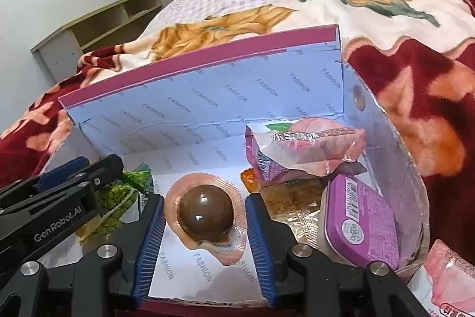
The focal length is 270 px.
The span of the brown chocolate ball from edge to edge is 24 millimetres.
In the real scene, the brown chocolate ball seen at (205, 209) and the box seen at (176, 114) are separated by 148 millimetres, point to point.
Measured from the camera, the brown chocolate ball is 109 millimetres away.
Of the box and the green packet, the more remote from the camera is the box.
